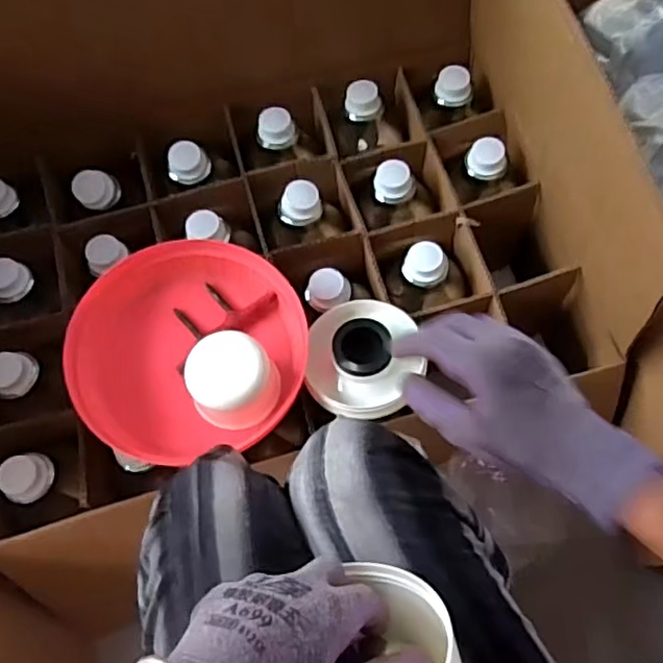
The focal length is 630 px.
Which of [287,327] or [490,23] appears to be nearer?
[287,327]

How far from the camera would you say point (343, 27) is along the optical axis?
76.9 centimetres

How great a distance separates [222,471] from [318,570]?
10.3cm

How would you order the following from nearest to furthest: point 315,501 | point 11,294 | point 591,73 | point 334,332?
point 315,501
point 591,73
point 334,332
point 11,294

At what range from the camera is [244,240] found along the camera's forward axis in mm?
780

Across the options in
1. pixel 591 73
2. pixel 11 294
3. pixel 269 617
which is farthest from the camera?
pixel 11 294

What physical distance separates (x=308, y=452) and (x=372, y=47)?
1.875 feet

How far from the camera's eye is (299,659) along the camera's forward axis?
0.888ft

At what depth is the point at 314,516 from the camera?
1.271 ft

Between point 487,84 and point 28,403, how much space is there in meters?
0.68

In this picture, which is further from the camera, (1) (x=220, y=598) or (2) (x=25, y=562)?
(2) (x=25, y=562)

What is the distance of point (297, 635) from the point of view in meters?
0.28

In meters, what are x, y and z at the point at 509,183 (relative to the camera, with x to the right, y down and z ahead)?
(0.221, -0.183, 0.776)

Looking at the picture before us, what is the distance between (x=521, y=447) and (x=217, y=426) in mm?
354

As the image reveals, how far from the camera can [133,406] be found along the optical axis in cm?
63.7

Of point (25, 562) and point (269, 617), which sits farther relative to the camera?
point (25, 562)

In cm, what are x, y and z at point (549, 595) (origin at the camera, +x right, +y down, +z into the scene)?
(28.9, 35.0, 79.9)

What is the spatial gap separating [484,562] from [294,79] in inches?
25.18

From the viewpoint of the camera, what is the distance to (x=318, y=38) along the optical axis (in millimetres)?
778

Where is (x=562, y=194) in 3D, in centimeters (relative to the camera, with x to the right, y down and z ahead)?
(25.1, -14.9, 67.5)

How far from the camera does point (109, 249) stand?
737 mm

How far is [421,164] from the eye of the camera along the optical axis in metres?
0.81

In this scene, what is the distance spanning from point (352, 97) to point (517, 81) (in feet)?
0.67
